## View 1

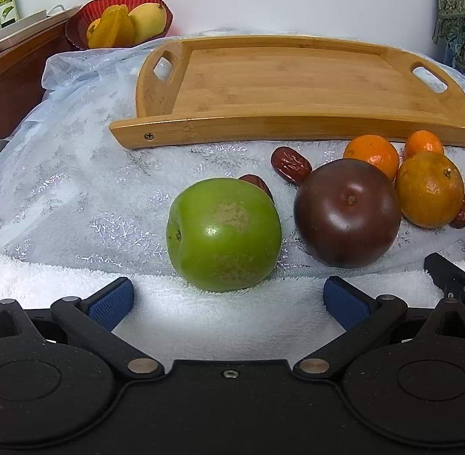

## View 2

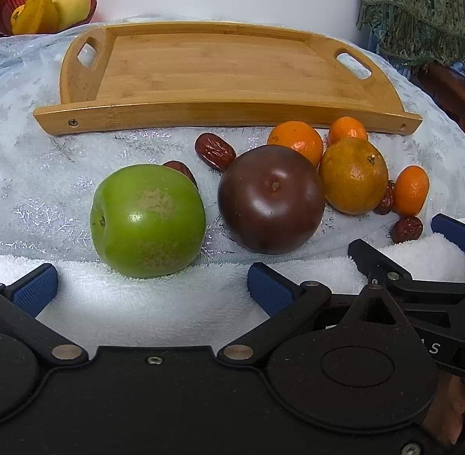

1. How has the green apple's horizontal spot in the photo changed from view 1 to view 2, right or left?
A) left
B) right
A
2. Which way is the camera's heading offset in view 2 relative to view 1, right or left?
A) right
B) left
A
